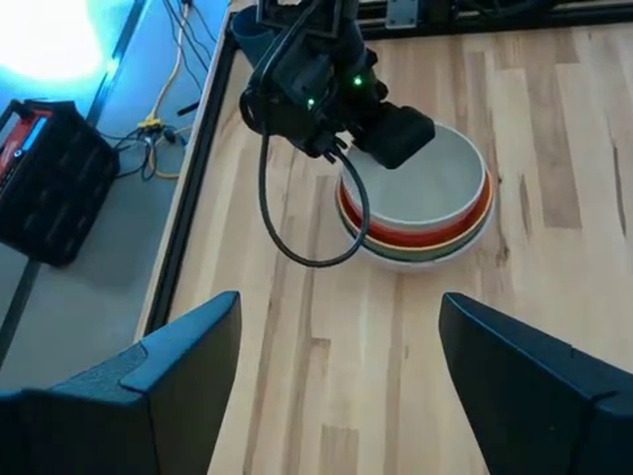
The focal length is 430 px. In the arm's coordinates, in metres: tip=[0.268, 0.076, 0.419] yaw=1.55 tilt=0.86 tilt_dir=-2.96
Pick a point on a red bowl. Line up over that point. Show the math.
Red bowl: pixel (398, 238)
Spot straight below the gripper: (396, 431)
Error right in the picture ≈ 0.025 m
Error up in the picture ≈ 0.185 m
Picture right, in the arm's axes = (cos(yaw), sin(yaw)) = (cos(1.55), sin(1.55)) = (0.021, 1.000)
Picture up, in the arm's axes = (-sin(yaw), cos(yaw)) = (-1.000, 0.021)
Move = error right · picture right + error up · picture up = 0.025 · (0.021, 1.000) + 0.185 · (-1.000, 0.021) = (-0.184, 0.029) m
Target = tip + move = (0.268, 0.076) + (-0.184, 0.029) = (0.084, 0.105) m
Length of the move = √((-0.184)² + 0.029²) = 0.186 m
Lined up to begin with (within 0.02 m)? 0.186 ≥ 0.02, so no
